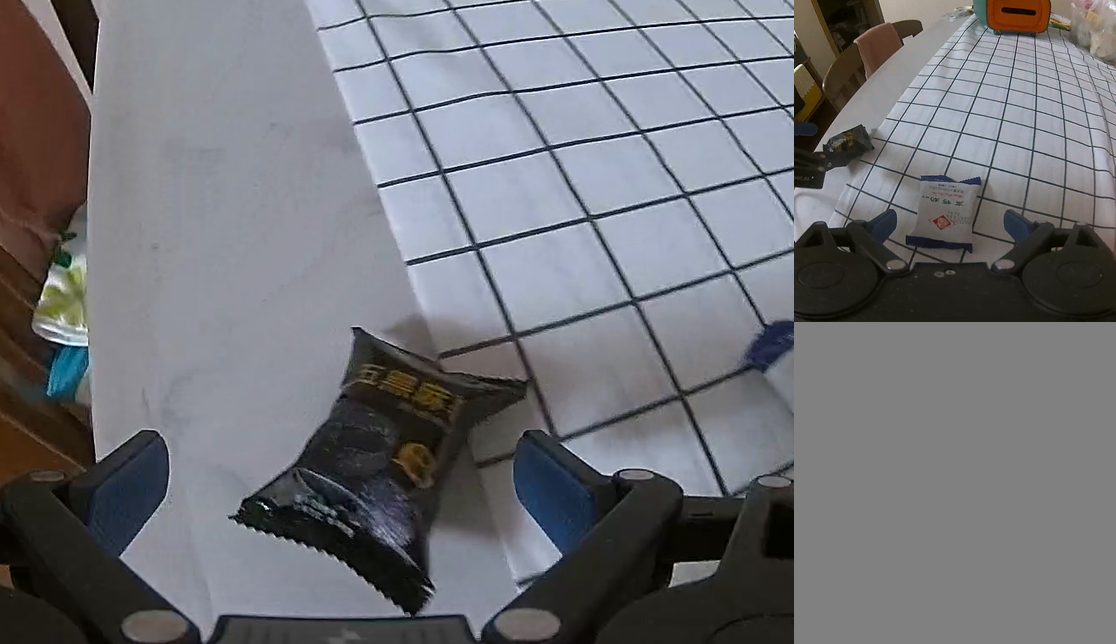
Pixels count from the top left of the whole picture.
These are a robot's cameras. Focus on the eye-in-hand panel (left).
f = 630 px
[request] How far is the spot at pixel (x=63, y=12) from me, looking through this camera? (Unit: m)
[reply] 0.515 metres
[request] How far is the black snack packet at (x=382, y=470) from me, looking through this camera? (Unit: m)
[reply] 0.159 metres
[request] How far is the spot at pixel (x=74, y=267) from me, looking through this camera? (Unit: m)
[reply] 0.479 metres
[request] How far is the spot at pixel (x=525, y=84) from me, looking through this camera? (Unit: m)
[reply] 0.278 metres
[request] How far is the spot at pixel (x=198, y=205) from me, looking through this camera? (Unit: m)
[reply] 0.248 metres
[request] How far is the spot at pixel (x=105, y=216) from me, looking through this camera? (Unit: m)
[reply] 0.247 metres
